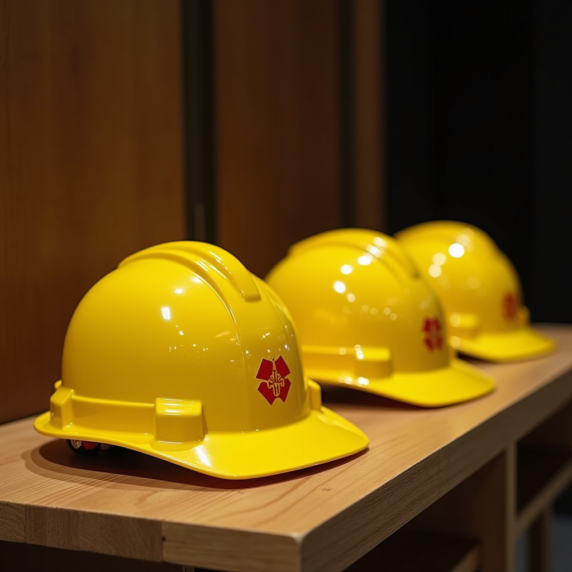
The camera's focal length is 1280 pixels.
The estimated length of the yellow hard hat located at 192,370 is 11 in.
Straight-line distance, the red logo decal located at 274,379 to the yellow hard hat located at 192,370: 3 in.
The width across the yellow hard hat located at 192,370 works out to 7 in.
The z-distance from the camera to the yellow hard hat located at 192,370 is 42 in.
